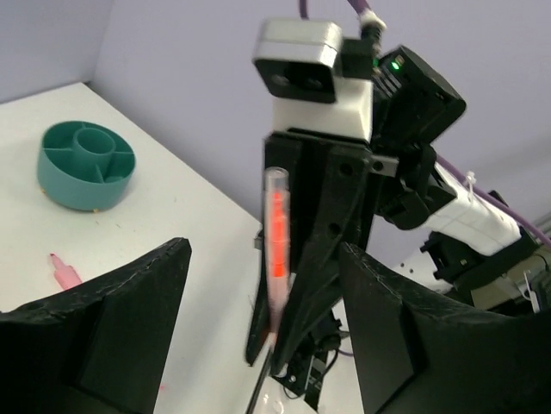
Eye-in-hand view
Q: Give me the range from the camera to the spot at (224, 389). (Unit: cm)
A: 55.8 cm
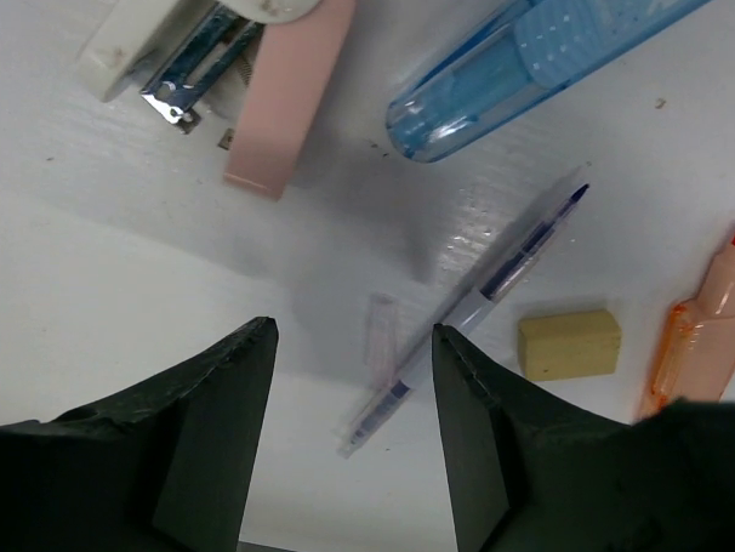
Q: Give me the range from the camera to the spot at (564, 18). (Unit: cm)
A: 10.5 cm
